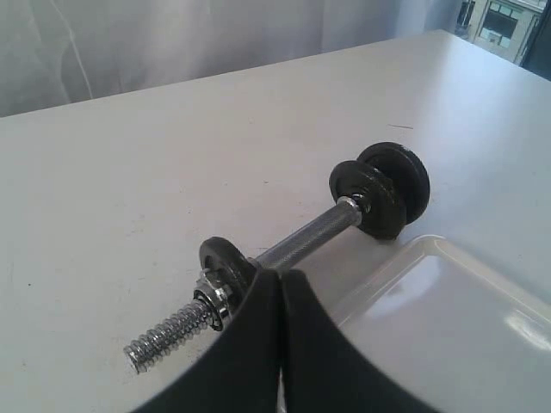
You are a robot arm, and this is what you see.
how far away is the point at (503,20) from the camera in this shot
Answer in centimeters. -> About 215.6 centimeters
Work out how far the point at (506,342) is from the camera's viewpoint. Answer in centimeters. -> About 35.6 centimeters
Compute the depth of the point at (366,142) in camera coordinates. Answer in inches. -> About 23.8 inches
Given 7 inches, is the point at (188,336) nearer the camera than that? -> No
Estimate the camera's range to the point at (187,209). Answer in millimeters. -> About 468 millimeters
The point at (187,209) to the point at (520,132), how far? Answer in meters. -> About 0.514 meters
